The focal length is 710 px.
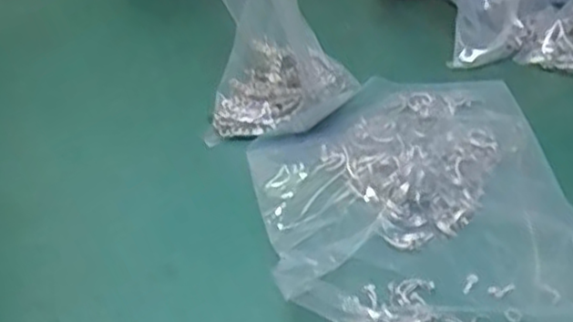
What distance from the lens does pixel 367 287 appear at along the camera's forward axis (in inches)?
17.61

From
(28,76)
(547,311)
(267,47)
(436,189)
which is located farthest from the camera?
(28,76)

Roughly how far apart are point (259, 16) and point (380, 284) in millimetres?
211

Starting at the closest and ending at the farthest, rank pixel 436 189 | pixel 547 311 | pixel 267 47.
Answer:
pixel 547 311 → pixel 436 189 → pixel 267 47

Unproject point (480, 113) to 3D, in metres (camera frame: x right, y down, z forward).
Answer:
(0.154, -0.038, 0.576)

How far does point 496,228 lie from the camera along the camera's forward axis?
0.48 meters

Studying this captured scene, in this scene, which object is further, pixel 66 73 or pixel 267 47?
pixel 66 73

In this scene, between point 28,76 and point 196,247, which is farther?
point 28,76

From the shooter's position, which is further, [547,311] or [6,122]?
[6,122]

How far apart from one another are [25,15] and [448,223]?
44.2 cm

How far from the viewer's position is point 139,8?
705mm

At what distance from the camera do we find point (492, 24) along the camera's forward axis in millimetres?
646

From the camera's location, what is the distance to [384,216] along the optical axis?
486mm

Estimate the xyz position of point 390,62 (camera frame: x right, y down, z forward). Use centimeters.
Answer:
(9.3, -8.9, 64.5)

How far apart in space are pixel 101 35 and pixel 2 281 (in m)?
0.29

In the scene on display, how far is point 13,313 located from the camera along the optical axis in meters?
0.43

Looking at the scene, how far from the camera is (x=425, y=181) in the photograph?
1.650 feet

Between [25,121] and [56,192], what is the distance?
0.10 meters

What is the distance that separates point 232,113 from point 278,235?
0.15 metres

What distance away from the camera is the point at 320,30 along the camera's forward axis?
653 mm

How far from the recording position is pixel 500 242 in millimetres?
477

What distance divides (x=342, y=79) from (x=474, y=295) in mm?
202

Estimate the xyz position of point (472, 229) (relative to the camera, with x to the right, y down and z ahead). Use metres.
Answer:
(0.124, 0.046, 0.488)
